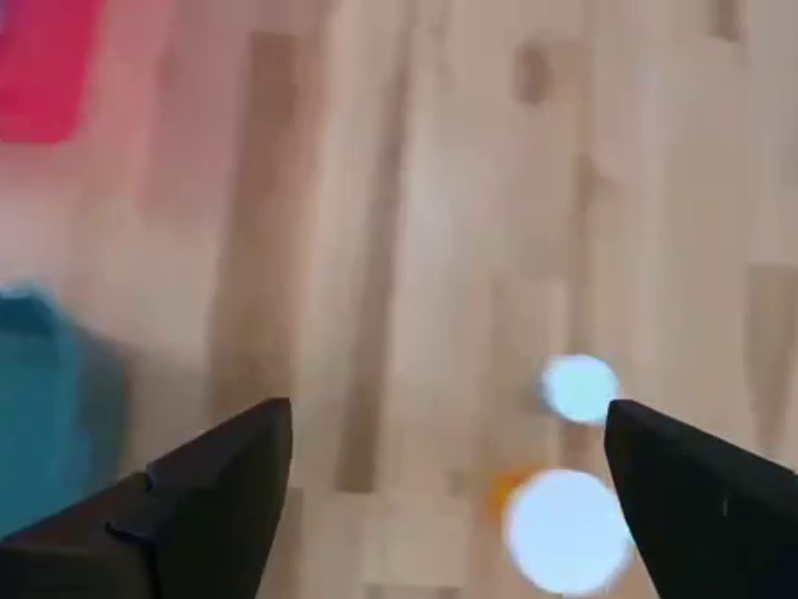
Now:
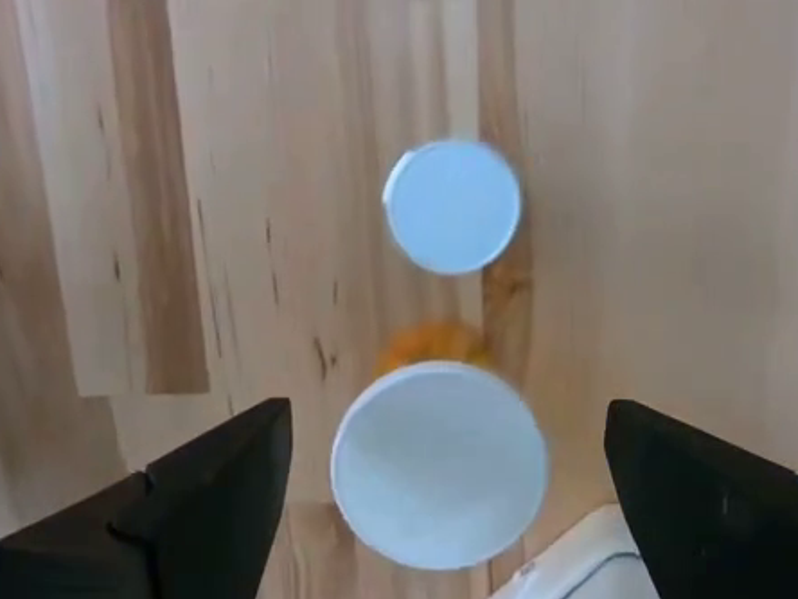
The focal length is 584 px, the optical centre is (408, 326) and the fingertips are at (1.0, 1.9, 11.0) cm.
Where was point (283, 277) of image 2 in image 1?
[438, 430]
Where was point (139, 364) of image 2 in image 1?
[331, 468]
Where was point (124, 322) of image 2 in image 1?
[331, 437]
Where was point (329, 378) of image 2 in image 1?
[458, 498]
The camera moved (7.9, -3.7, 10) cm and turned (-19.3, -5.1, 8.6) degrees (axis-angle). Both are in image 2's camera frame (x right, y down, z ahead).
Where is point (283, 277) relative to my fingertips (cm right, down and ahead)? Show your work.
Same point in image 1: (438, 430)
Lens distortion: small
With the camera's turn undone = (438, 430) rotated by (19.3, 5.1, -8.6) degrees = (491, 222)
Disparity in x = 491 − 283 = 208 px
Pixels from centre = 491 − 408 = 83 px
Depth = (focal length × move right − pixels from centre × move ahead) ÷ disparity = (584 × 7.9 − 83 × 10) ÷ 208 = (4613.6 − 830) ÷ 208 = 3783.6 ÷ 208 = 18.2 cm
Right of the camera = (x − centre x) × depth ÷ focal length = (283 − 408) × 18.2 ÷ 584 = -3.9 cm
Down from the camera = (y − centre y) × depth ÷ focal length = (277 − 326) × 18.2 ÷ 584 = -1.5 cm
From the fingertips = (right, down, depth) − fingertips = (-3.9, -1.5, 18.2) − (1.0, 1.9, 11.0) = (-4.9, -3.4, 7.2) cm
Between the fingers? no
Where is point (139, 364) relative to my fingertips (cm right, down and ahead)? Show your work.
Same point in image 1: (331, 468)
Lens distortion: small
With the camera's turn undone = (331, 468) rotated by (19.3, 5.1, -8.6) degrees = (392, 274)
Disparity in x = 392 − 139 = 253 px
Pixels from centre = 392 − 408 = -16 px
Depth = (focal length × move right − pixels from centre × move ahead) ÷ disparity = (584 × 7.9 − (-16) × 10) ÷ 253 = (4613.6 − (-160)) ÷ 253 = 4773.6 ÷ 253 = 18.9 cm
Right of the camera = (x − centre x) × depth ÷ focal length = (139 − 408) × 18.9 ÷ 584 = -8.7 cm
Down from the camera = (y − centre y) × depth ÷ focal length = (364 − 326) × 18.9 ÷ 584 = 1.2 cm
From the fingertips = (right, down, depth) − fingertips = (-8.7, 1.2, 18.9) − (1.0, 1.9, 11.0) = (-9.7, -0.7, 7.9) cm
Between the fingers? no
